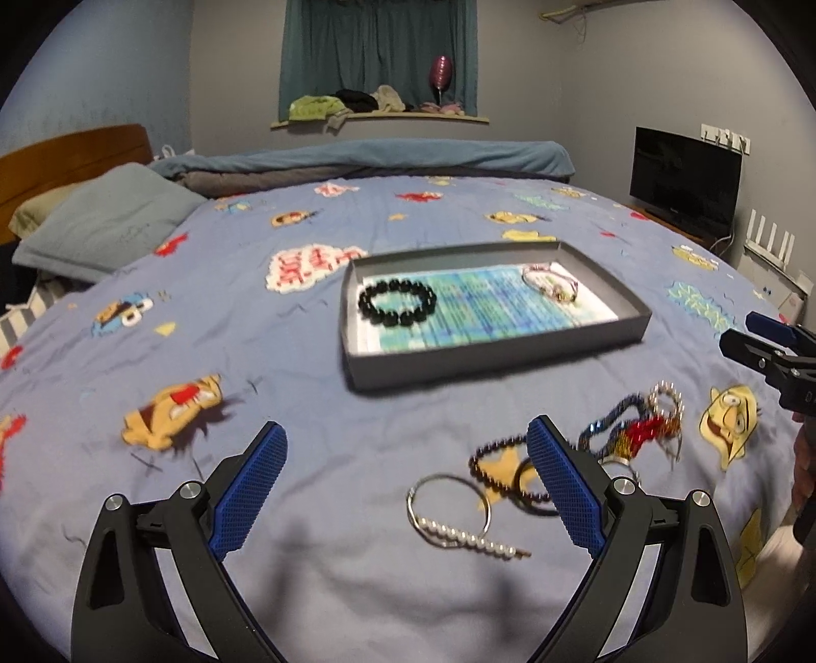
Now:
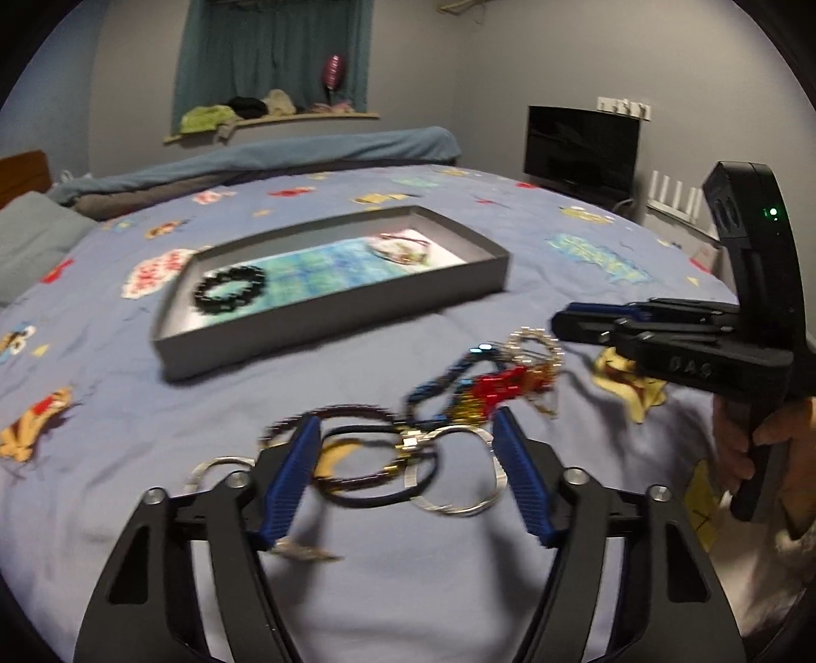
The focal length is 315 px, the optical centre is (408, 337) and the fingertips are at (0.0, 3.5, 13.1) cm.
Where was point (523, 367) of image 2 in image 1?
[658, 416]
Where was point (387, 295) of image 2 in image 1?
[564, 340]
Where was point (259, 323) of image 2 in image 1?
[458, 353]
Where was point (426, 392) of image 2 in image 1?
[596, 430]
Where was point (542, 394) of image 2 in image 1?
[669, 440]
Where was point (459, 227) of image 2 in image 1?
[603, 273]
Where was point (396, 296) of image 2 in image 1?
[565, 341]
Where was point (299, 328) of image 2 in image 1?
[491, 360]
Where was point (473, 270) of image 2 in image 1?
[623, 324]
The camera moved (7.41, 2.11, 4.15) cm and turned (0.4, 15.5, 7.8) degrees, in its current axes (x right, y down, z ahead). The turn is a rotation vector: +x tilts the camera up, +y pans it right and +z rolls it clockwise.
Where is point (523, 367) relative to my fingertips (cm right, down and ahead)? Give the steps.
Same point in image 1: (658, 416)
Lens distortion: too large to triangulate
Depth ~ 17.8 cm
Right of the camera ~ 6.8 cm
Down from the camera ~ 1.8 cm
From the fingertips = (right, down, depth) - fingertips = (6.8, 1.8, 17.8) - (0.0, 3.5, 13.1) = (6.8, -1.7, 4.7) cm
Between the fingers? no
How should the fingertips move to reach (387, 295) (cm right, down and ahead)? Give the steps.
Same point in image 1: (564, 340)
Lens distortion: too large to triangulate
Depth ~ 22.3 cm
Right of the camera = (x - centre x) * depth / focal length = (387 - 408) * 22.3 / 315 = -1.5 cm
Down from the camera = (y - centre y) * depth / focal length = (295 - 337) * 22.3 / 315 = -3.0 cm
From the fingertips = (right, down, depth) - fingertips = (-1.5, -3.0, 22.3) - (0.0, 3.5, 13.1) = (-1.5, -6.5, 9.2) cm
Between the fingers? no
